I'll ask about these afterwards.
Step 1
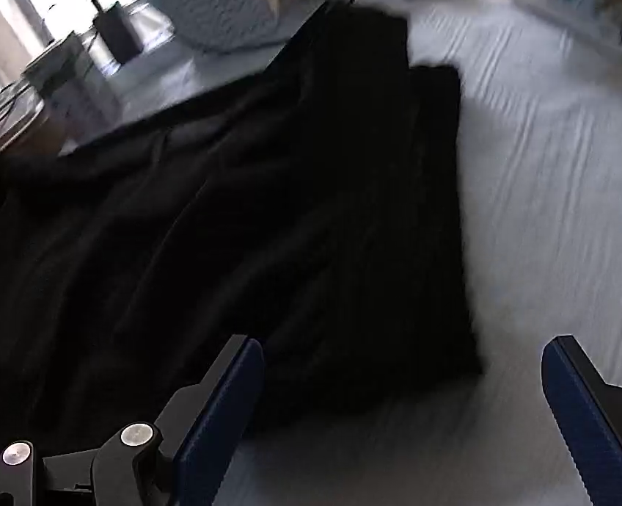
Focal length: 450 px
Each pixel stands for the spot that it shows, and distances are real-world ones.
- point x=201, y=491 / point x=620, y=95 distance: 26 centimeters
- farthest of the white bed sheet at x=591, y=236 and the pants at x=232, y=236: The pants
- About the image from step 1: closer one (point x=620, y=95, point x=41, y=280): Point x=620, y=95
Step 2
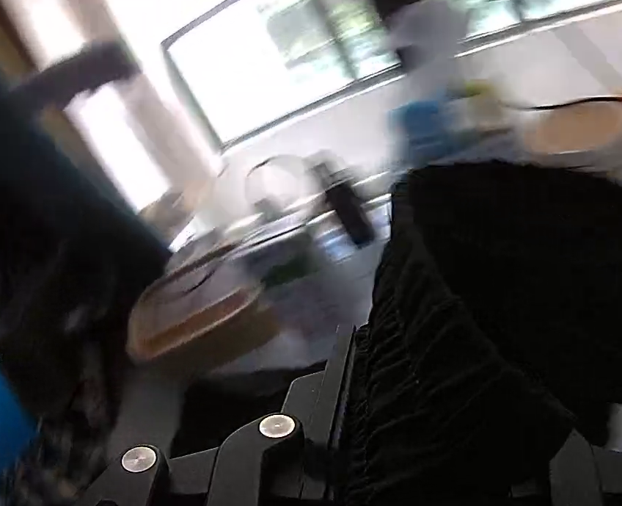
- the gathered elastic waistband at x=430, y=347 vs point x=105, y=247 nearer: The gathered elastic waistband at x=430, y=347
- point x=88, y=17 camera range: 179 centimeters
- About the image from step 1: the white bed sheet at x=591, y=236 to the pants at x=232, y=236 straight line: 16 centimeters
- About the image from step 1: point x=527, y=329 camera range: 16 centimeters
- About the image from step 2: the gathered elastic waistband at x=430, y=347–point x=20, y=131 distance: 51 centimeters
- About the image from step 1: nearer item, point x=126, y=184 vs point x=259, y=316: Point x=259, y=316
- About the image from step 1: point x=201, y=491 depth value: 8 centimeters
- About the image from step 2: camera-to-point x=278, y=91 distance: 204 centimeters
